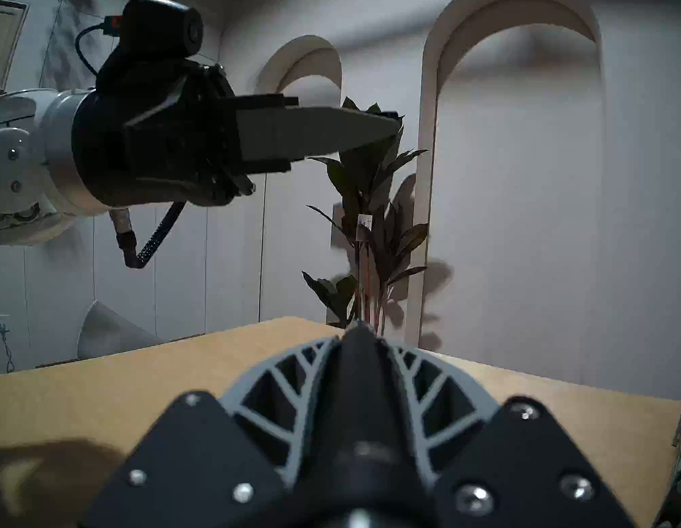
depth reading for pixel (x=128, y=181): 0.17 meters
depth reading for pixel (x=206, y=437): 0.06 meters
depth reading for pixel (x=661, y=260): 0.97 meters
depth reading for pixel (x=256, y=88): 2.26 meters
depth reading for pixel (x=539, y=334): 1.42 meters
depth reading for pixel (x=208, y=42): 2.34 meters
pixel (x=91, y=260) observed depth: 1.94 meters
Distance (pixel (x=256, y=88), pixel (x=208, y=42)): 0.64 meters
